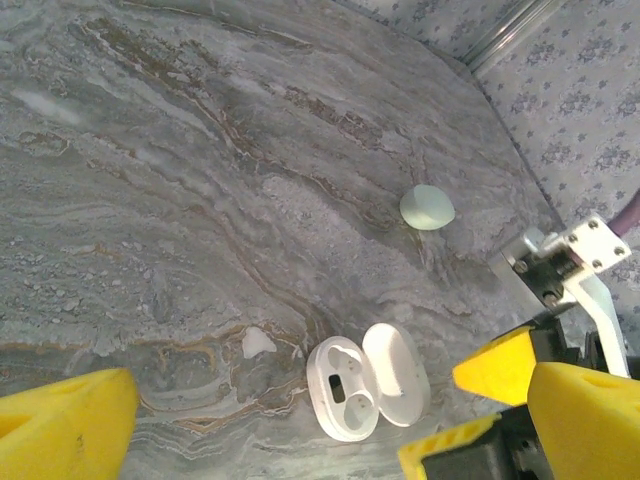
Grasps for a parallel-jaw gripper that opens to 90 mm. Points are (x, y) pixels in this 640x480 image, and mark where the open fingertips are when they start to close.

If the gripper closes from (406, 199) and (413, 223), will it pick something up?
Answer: No

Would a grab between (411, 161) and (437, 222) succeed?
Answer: No

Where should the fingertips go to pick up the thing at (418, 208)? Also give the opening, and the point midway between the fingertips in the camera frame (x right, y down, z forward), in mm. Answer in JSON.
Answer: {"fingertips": [[409, 186], [432, 241]], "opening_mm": 62, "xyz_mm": [94, -27, 386]}

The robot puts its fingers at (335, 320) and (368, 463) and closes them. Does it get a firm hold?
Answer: Yes

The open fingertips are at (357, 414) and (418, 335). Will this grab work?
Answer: No

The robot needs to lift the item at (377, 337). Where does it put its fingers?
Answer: [[320, 328], [394, 445]]

